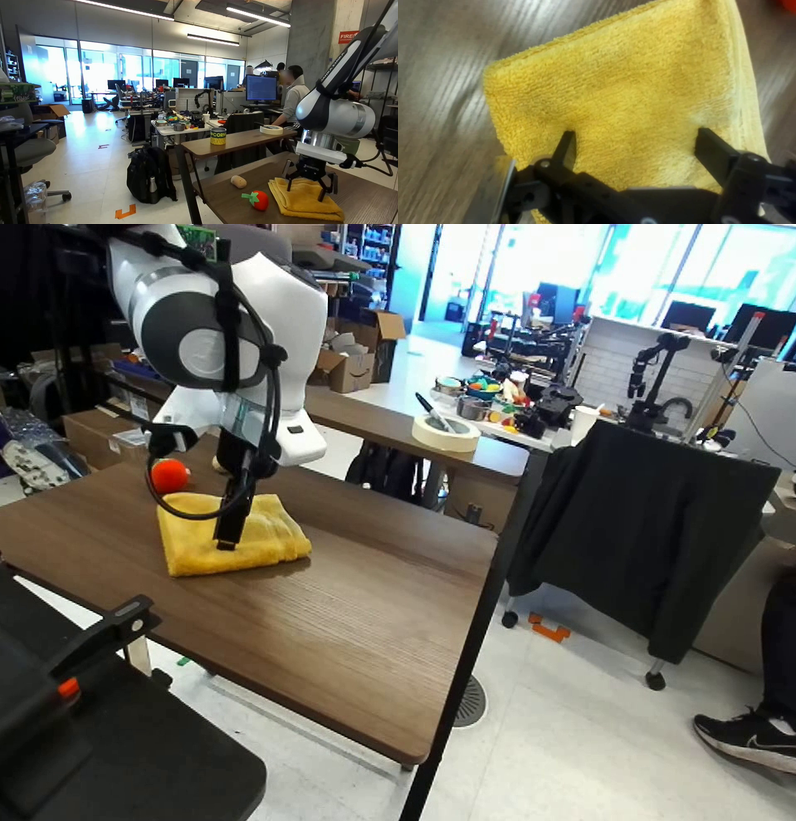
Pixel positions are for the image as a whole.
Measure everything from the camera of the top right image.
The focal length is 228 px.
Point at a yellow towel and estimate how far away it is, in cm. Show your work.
Location: (615, 102)
Edges: (497, 138), (755, 81)
Size in pixels = √((755 − 497)² + (138 − 81)²) = 264 px
Real size ≈ 18.0 cm
Depth = focal length × real size ÷ size in pixels = 228 × 18.0 ÷ 264 = 15.5 cm
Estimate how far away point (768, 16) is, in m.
0.169
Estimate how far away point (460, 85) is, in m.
0.150
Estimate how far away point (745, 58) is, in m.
0.153
